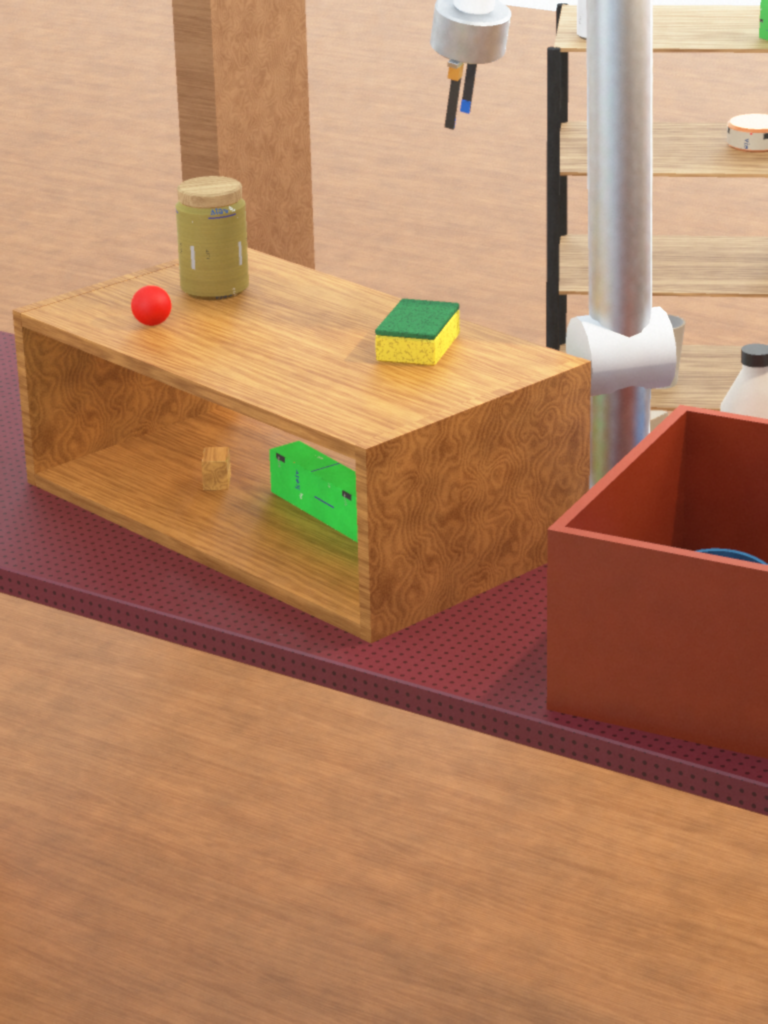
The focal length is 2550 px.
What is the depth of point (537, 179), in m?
5.96
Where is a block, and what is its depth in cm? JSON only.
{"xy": [216, 468], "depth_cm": 257.2}
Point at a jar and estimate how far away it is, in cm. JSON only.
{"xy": [212, 238], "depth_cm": 254.8}
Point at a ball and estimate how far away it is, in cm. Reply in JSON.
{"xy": [151, 305], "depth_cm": 249.2}
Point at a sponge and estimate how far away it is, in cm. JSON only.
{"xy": [417, 332], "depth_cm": 239.0}
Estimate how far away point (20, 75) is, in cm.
694.1
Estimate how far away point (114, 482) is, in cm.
260.7
